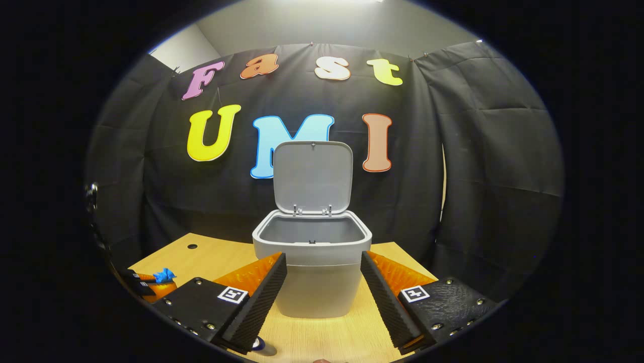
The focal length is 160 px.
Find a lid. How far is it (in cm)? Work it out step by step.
Position in the image: (312, 163)
Edge pixels: (273, 177), (351, 177)
Span in pixels = 351 - 273 = 78 px
Real span ≈ 19.5 cm
Depth = focal length × real span / span in pixels = 160 × 19.5 / 78 = 40.0 cm
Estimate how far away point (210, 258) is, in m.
0.445
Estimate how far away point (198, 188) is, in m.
0.604
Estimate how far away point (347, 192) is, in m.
0.407
